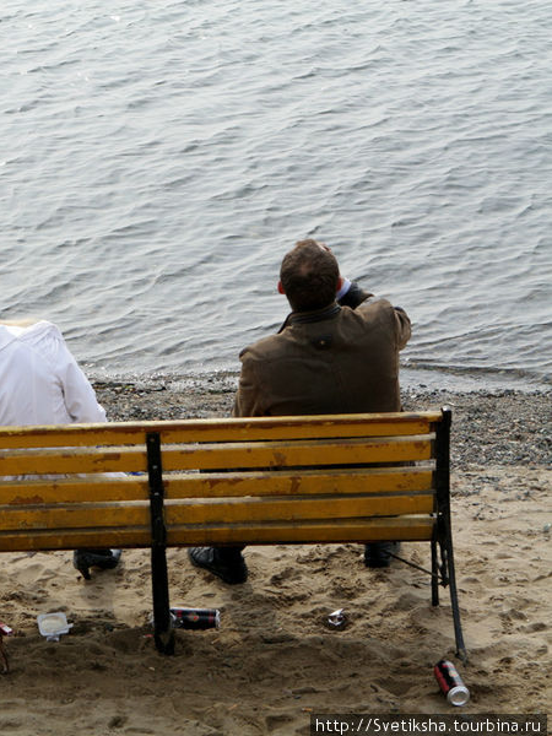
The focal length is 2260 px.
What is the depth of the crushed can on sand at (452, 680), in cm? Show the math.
Opposite edges: (438, 661), (463, 705)
Real span ~ 17.8 cm
Span in the image = sqrt((463 - 438)**2 + (705 - 661)**2) = 51 px
Depth = focal length * real span / span in the image = 2260 * 17.8 / 51 = 788.8 cm
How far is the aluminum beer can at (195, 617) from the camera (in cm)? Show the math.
Opposite edges: (171, 618), (220, 620)
Real span ~ 20.2 cm
Span in the image = sqrt((220 - 171)**2 + (620 - 618)**2) = 49 px
Depth = focal length * real span / span in the image = 2260 * 20.2 / 49 = 931.7 cm
